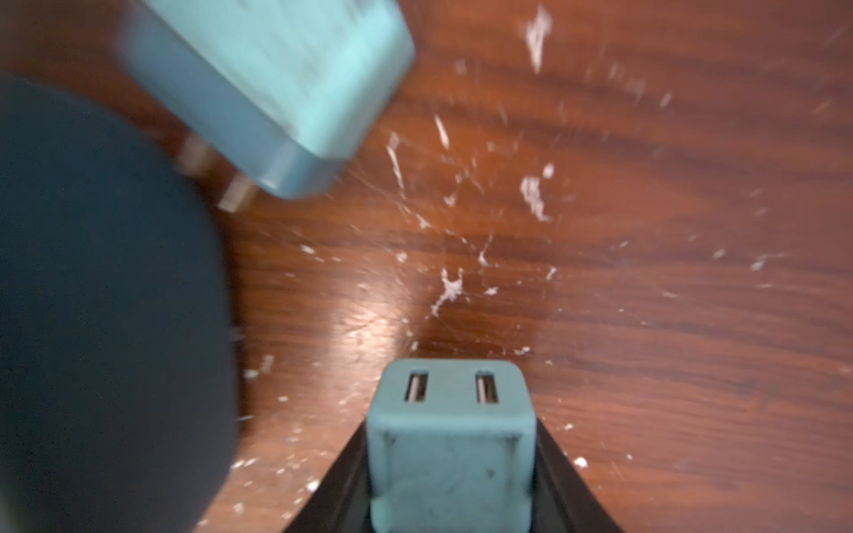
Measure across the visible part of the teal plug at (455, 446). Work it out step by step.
True span ≈ 4.0 cm
Edge pixels: (367, 446), (535, 446)
Span in pixels = 535 - 367 = 168 px
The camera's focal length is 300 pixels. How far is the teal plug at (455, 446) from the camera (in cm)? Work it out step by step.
Depth = focal length × true span / span in pixels = 300 × 4.0 / 168 = 7.1 cm
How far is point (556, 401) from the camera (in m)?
0.114
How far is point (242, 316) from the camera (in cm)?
11.1
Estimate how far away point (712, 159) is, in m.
0.084
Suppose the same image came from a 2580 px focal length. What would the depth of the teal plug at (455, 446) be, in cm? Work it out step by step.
Depth = focal length × true span / span in pixels = 2580 × 4.0 / 168 = 61.4 cm
